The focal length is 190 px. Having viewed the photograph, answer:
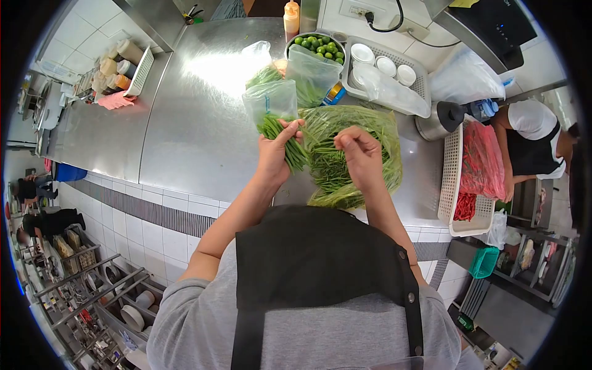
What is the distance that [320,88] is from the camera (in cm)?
43.8

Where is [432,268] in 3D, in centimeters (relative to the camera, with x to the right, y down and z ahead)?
(153.6, 93.3, 158.6)

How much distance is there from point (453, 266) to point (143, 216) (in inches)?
144.33

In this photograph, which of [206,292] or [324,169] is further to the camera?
[324,169]

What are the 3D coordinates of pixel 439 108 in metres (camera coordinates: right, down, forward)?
(0.460, -0.249, 0.442)

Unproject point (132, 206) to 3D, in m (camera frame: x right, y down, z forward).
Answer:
(-1.812, 0.230, 1.506)

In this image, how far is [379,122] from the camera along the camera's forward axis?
1.572 feet

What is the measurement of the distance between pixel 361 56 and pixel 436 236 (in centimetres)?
189.6

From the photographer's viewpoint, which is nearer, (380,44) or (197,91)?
(380,44)

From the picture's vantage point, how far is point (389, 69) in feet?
1.69

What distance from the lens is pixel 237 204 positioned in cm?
35.7

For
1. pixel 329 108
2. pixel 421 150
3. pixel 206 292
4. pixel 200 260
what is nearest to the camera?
pixel 206 292

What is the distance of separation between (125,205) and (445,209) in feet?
8.85

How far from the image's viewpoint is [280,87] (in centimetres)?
39.9

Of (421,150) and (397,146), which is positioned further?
(421,150)

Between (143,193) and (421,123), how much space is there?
2217mm

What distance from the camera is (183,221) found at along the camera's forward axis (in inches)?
58.80

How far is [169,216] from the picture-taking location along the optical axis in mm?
1507

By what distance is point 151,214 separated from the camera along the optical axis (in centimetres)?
151.1

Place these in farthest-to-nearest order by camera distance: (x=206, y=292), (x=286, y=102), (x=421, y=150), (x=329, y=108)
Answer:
(x=421, y=150)
(x=329, y=108)
(x=286, y=102)
(x=206, y=292)

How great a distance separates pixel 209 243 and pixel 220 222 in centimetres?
5.3

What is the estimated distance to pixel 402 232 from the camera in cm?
35.3

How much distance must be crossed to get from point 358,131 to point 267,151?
170 millimetres
